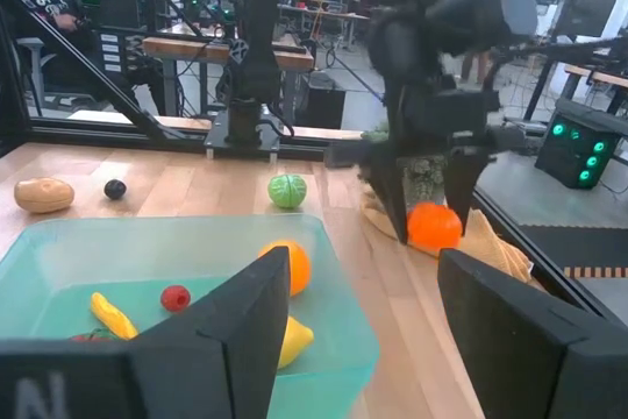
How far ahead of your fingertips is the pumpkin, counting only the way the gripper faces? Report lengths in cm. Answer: 21.5 centimeters in the pointing direction.
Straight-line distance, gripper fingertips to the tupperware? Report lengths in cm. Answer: Roughly 29.4 centimeters.
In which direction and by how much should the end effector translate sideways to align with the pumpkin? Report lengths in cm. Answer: About 8.9 centimeters right.
